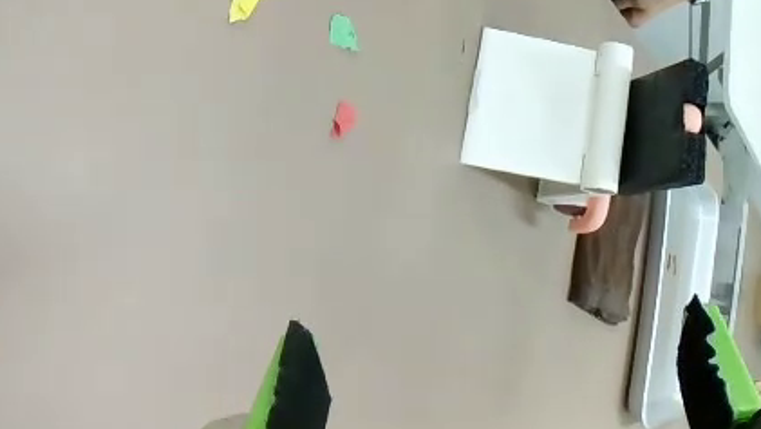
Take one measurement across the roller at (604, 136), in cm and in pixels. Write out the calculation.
True size: about 11.0 cm
Opposite edges: (597, 193), (616, 42)
Size in the image = sqrt((616 - 597)^2 + (193 - 42)^2) = 152 px
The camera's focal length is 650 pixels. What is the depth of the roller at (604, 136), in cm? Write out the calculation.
Depth = focal length * true size / size in the image = 650 * 11.0 / 152 = 47.0 cm
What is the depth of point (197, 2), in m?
0.272
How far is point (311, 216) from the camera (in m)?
0.339
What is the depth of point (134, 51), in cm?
24.8
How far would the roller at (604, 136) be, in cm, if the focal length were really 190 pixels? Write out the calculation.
Depth = focal length * true size / size in the image = 190 * 11.0 / 152 = 13.8 cm
